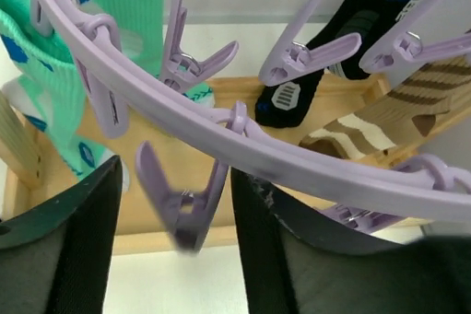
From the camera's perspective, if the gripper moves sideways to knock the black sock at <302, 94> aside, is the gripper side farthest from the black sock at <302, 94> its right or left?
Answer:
left
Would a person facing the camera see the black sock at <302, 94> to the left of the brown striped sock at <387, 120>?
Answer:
no
